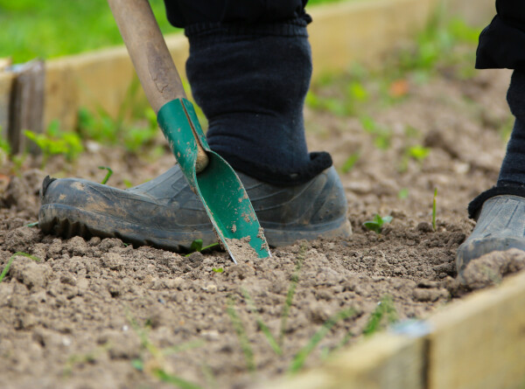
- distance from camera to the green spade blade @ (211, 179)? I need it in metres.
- 0.902 metres
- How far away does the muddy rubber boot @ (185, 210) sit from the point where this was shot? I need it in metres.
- 0.919 metres
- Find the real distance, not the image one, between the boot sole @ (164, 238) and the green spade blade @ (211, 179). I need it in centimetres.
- 7.2 centimetres
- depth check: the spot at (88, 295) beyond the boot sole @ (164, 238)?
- No
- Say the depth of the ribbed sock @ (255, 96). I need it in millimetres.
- 939 millimetres
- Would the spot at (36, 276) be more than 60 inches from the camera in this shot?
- No
